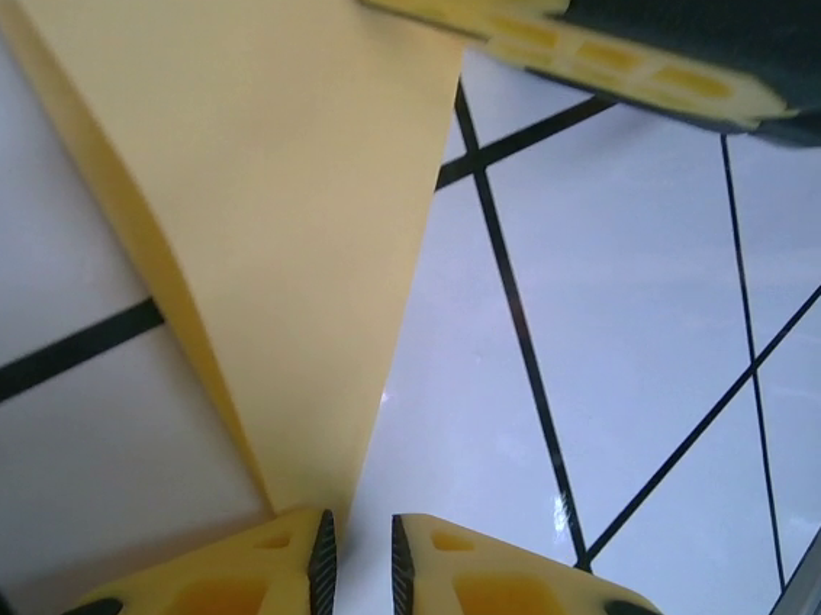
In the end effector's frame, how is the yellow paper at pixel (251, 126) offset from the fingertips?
Left 0.6 inches, up 2.4 inches and forward 0.7 inches.

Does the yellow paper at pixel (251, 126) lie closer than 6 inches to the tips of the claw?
Yes.

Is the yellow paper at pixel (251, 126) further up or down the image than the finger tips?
Up.

